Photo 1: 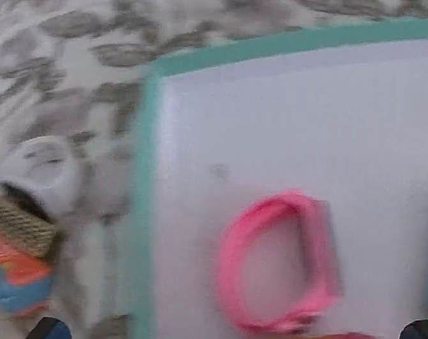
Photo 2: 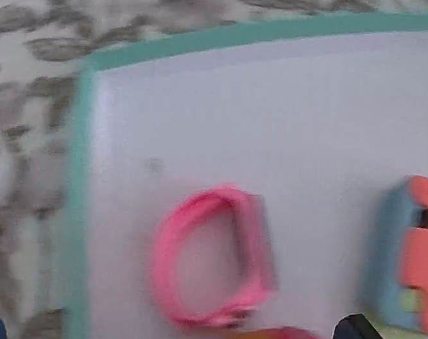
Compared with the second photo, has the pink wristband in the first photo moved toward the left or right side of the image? Right
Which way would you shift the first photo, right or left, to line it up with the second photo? Left
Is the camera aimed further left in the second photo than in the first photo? No
